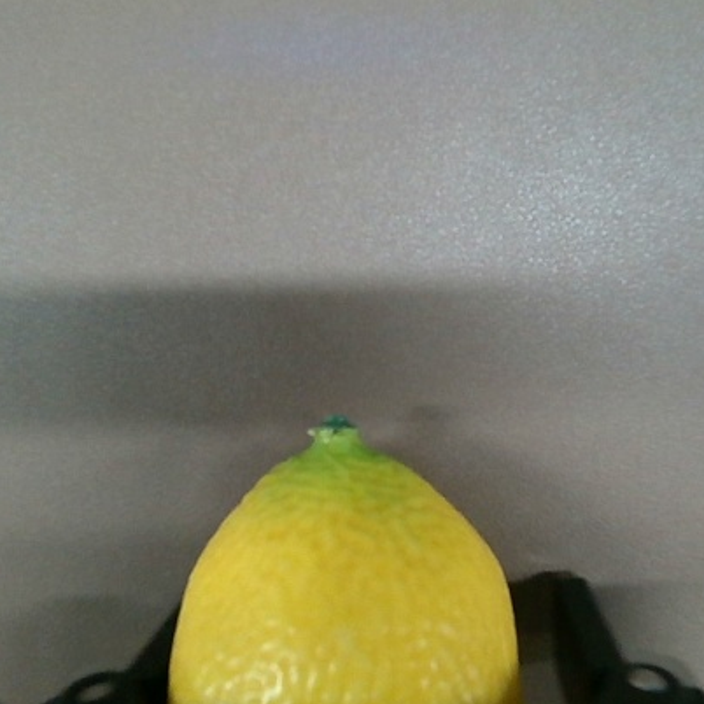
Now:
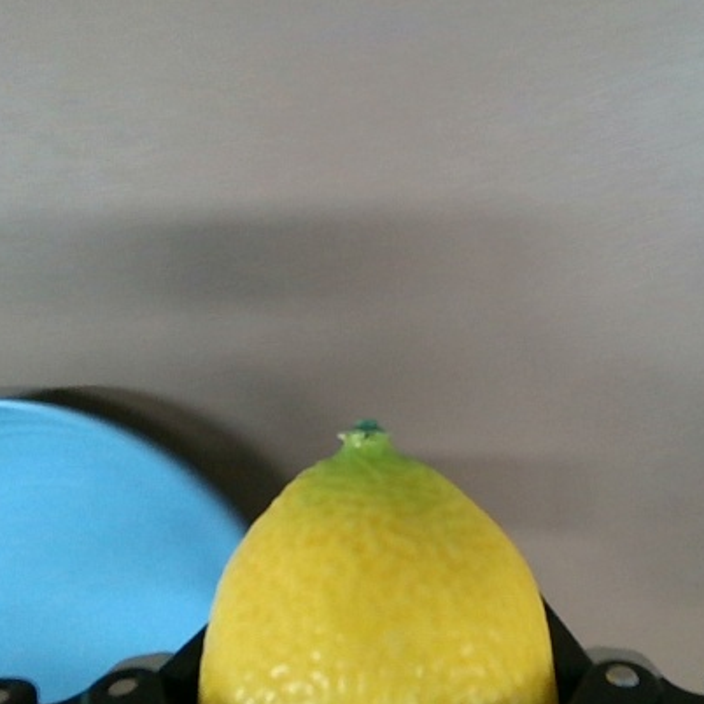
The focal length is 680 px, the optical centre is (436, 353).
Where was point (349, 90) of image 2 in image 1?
out of view
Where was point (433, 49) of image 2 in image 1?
out of view
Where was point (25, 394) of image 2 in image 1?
out of view
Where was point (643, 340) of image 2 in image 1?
out of view
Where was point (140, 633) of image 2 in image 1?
out of view
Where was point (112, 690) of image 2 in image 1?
on the gripper
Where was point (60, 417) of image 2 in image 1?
out of view
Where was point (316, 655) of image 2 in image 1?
moved
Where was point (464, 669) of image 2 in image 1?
moved
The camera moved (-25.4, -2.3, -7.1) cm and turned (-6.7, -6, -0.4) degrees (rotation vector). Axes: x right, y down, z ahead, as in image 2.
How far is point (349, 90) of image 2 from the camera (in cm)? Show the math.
Same point in image 1: out of view, so can't triangulate
Depth by eye ≈ 21.6 cm
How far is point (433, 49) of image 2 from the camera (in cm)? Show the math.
Same point in image 1: out of view, so can't triangulate
Depth by eye ≈ 21.1 cm
